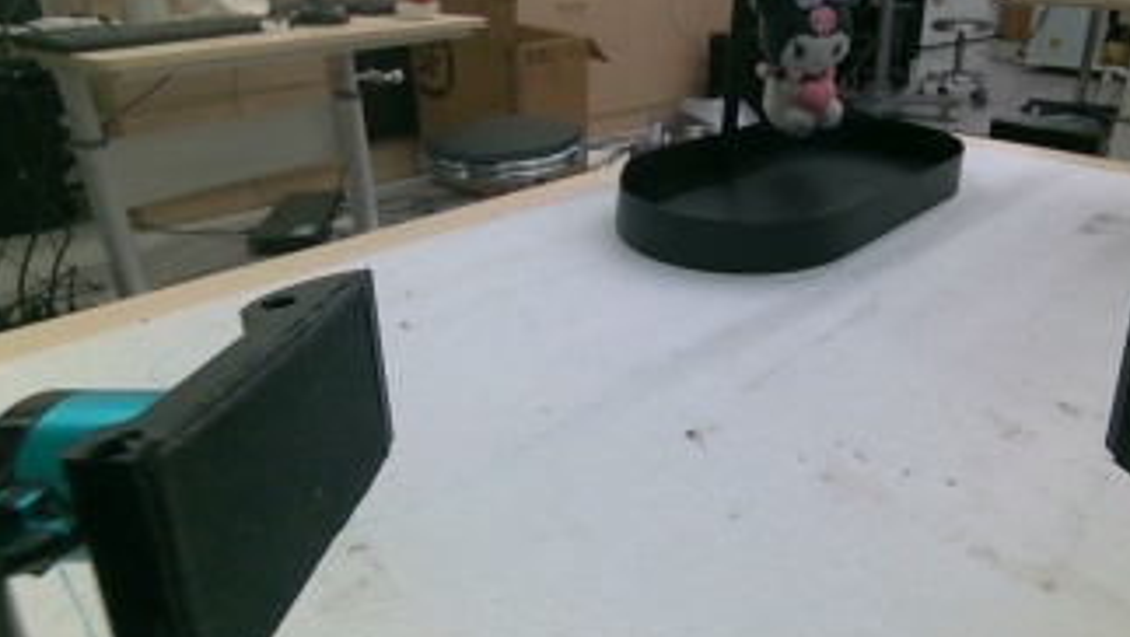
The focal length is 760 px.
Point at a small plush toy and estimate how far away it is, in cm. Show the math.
Position in the image: (802, 1)
Edges: (761, 14), (848, 25)
Apparent span = sqrt((848 - 761)^2 + (25 - 14)^2) = 88 px
Physical span ≈ 6.0 cm
Distance = focal length * physical span / apparent span = 760 * 6.0 / 88 = 51.8 cm
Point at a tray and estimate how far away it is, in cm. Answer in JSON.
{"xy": [750, 201], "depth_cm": 51.4}
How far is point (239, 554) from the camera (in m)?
0.06
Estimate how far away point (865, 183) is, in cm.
55.4
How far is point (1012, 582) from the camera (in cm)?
21.1
